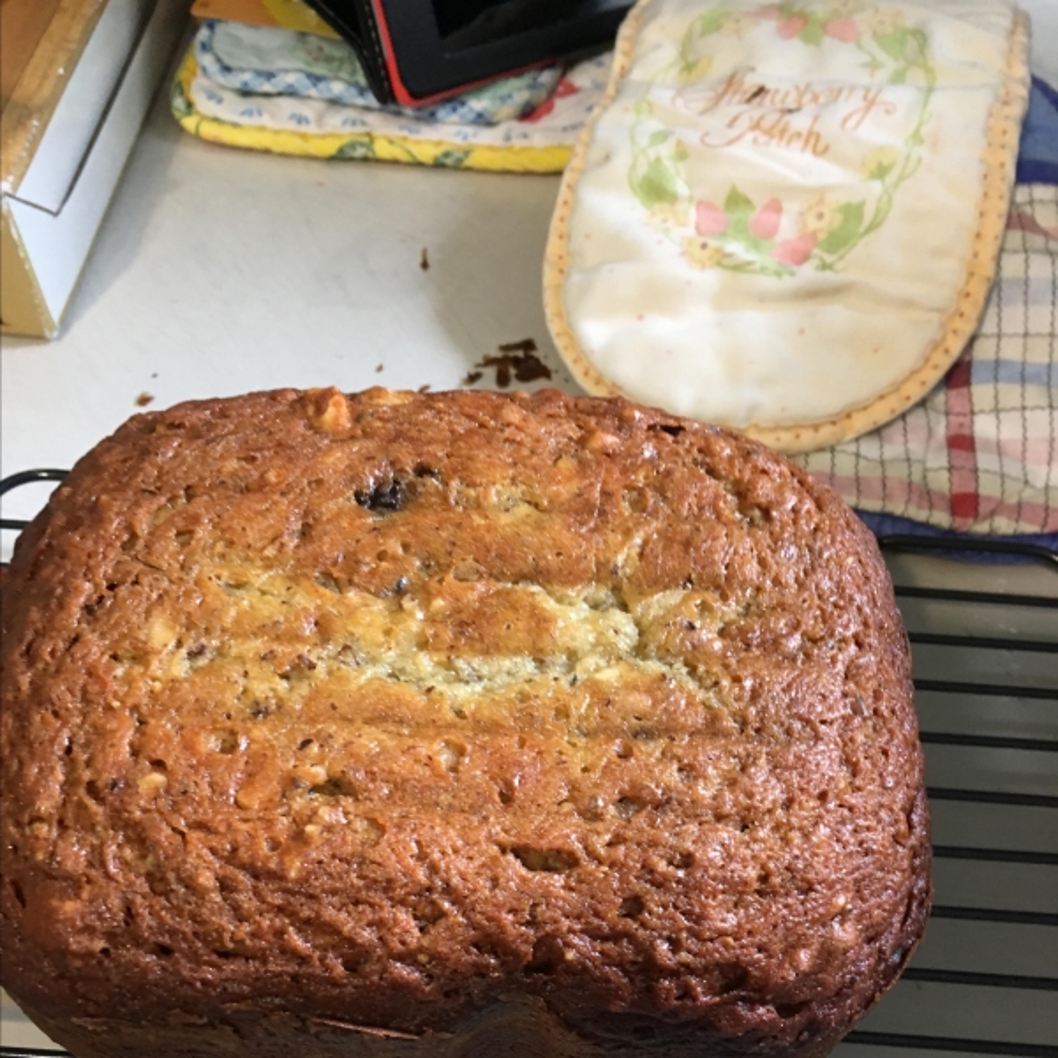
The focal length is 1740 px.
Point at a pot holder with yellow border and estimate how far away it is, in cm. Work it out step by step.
Position in the image: (387, 126)
Opposite edges: (175, 115), (581, 129)
Size in the image = √((581 − 175)² + (129 − 115)²) = 406 px
Real size ≈ 17.5 cm
Depth = focal length × real size / size in the image = 1740 × 17.5 / 406 = 75.0 cm
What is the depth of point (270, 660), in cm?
51.4
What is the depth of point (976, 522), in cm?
65.2
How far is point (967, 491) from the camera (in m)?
0.653
